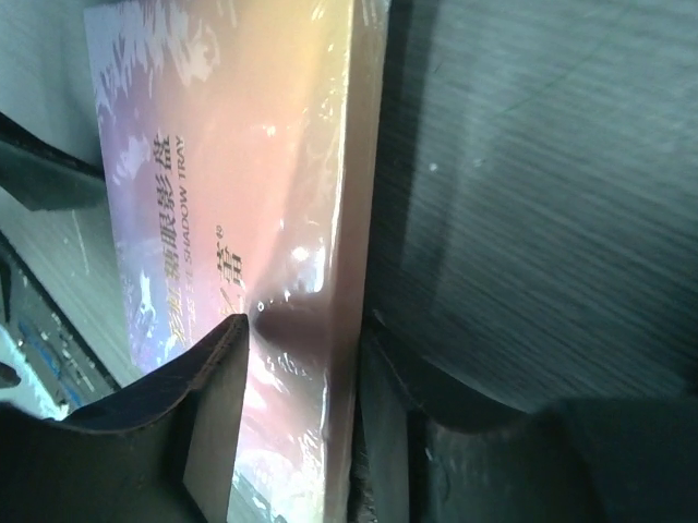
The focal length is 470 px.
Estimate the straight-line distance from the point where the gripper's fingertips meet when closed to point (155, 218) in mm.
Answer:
74

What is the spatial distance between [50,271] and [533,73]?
342mm

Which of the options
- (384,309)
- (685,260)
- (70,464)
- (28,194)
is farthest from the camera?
(28,194)

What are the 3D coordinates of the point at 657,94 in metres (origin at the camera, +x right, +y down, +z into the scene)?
(0.058, -0.031, 0.093)

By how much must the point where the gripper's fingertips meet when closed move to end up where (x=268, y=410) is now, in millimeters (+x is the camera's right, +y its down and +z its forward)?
(-11, 29, 4)

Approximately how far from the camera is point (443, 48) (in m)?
0.115

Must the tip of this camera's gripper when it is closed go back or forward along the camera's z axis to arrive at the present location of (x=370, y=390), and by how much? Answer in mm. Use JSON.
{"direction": "back", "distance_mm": 35}

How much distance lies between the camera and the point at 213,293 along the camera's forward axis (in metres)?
0.158

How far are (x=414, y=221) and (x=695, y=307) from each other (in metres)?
0.064

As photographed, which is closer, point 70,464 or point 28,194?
point 70,464

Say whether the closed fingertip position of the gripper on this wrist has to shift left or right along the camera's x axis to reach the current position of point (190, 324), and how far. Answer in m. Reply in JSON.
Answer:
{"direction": "left", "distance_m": 0.045}

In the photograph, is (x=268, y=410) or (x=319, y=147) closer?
(x=319, y=147)

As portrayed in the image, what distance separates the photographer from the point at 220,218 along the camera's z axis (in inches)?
5.68

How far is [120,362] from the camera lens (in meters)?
0.286

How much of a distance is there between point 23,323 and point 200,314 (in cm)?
33.4

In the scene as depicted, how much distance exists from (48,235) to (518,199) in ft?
1.035

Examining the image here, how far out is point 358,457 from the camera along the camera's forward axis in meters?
0.158

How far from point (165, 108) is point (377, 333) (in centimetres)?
10.2

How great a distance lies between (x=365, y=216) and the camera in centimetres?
11.8

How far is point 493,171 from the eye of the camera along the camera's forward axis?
11.6cm

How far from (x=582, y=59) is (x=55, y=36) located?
251 millimetres

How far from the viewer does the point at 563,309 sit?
114 millimetres

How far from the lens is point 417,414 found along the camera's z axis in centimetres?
7.1

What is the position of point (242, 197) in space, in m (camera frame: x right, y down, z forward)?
(-0.031, -0.018, 0.134)

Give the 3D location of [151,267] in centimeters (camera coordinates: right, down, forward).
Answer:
(-8.2, 0.2, 18.9)

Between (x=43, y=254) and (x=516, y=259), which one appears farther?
(x=43, y=254)

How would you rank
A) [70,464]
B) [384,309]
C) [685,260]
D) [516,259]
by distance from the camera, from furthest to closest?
[384,309] > [516,259] > [685,260] > [70,464]
